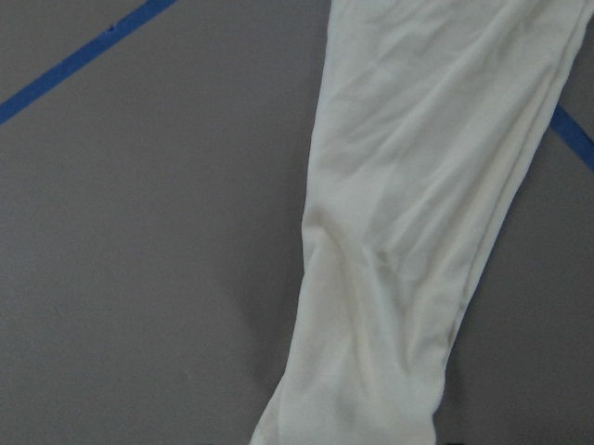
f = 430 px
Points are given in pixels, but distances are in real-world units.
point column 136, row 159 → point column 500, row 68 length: 17.0 centimeters
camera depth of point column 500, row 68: 19.1 centimeters
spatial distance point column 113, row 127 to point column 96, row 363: 10.9 centimeters
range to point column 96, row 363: 18.8 centimeters
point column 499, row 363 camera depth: 17.4 centimeters
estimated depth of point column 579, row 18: 19.1 centimeters
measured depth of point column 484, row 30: 19.4 centimeters
